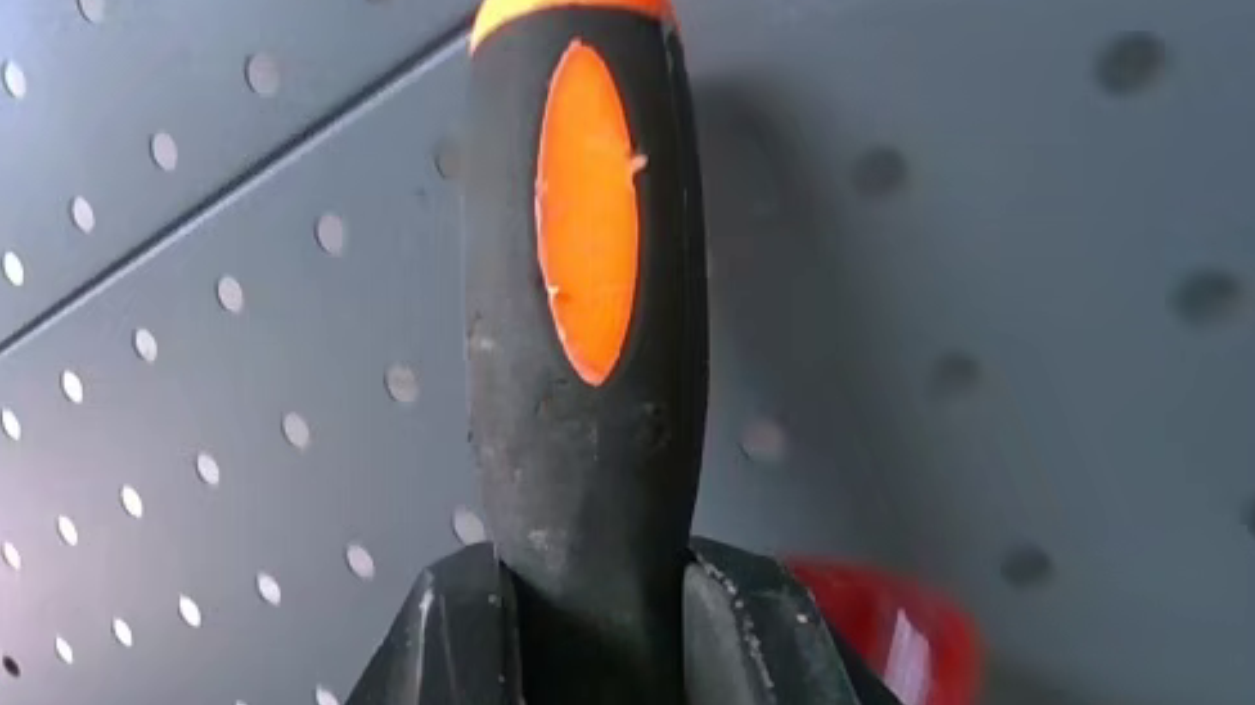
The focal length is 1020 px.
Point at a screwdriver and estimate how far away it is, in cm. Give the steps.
Pixel: (579, 384)
Opposite edges: (487, 514), (690, 510)
Size in pixels = √((690 - 487)² + (514 - 510)²) = 203 px
Real size ≈ 1.7 cm
Depth = focal length · real size / size in pixels = 1020 · 1.7 / 203 = 8.5 cm
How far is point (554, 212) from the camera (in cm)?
8.3
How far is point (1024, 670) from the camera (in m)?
0.118
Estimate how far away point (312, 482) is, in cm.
16.3
